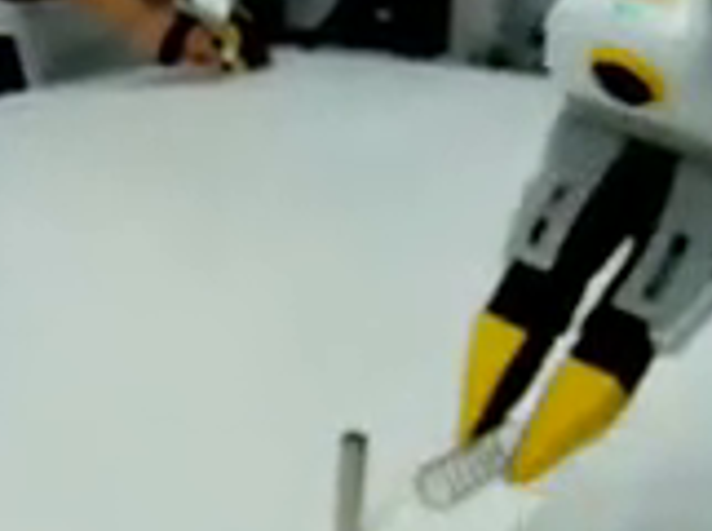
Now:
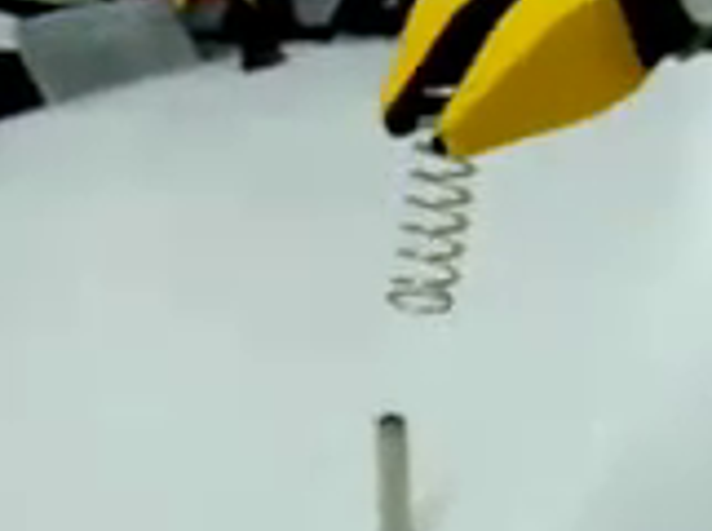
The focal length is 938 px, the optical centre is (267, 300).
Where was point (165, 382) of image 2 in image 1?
[140, 379]
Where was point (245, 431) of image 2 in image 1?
[213, 433]
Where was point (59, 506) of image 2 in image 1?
[35, 489]
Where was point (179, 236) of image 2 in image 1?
[159, 236]
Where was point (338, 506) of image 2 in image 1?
[300, 513]
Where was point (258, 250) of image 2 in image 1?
[235, 257]
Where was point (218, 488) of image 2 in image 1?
[186, 485]
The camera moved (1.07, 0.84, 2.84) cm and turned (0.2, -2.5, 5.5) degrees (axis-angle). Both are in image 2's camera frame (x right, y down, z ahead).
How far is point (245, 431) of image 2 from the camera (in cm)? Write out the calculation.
Match in image 1: (213, 433)
Lens distortion: small
With the camera's turn undone = (213, 433) rotated by (-0.2, 2.5, -5.5) degrees = (267, 439)
Shift in x = 267 − 245 = 22 px
Pixels from centre = 267 − 267 = 0 px
Depth = (focal length × move right − pixels from centre × move ahead) ÷ shift = (938 × 1.07 − 0 × 2.84) ÷ 22 = (1003.66 − 0) ÷ 22 = 1003.66 ÷ 22 = 45.6 cm
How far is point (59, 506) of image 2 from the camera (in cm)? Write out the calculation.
Match in image 1: (35, 489)
Lens distortion: too large to triangulate
Depth ≈ 40.2 cm
